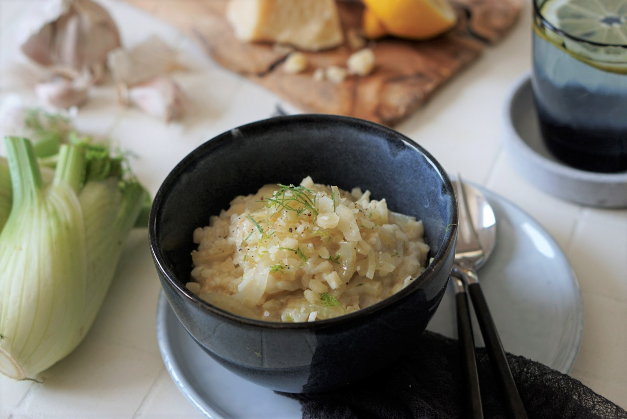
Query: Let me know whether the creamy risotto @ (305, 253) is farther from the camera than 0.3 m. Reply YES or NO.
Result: YES
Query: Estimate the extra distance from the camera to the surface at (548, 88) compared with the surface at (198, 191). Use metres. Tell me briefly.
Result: Roughly 0.084 m.
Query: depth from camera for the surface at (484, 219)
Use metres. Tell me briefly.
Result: Around 0.512 m.
